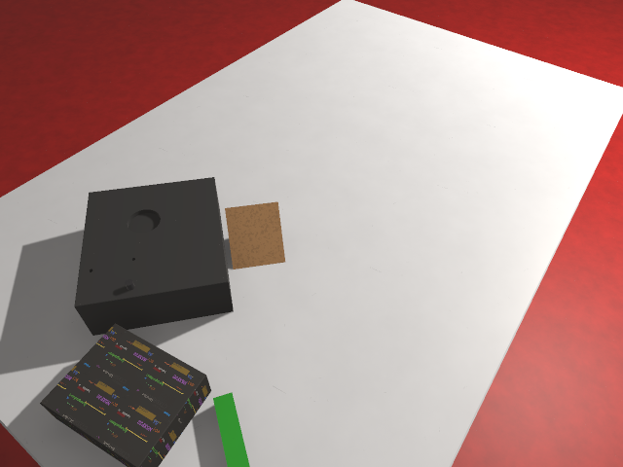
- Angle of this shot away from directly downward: 41°
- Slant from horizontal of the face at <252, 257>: 47°
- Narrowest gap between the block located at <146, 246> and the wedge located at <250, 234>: 7 millimeters
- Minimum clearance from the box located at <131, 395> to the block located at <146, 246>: 16 millimeters
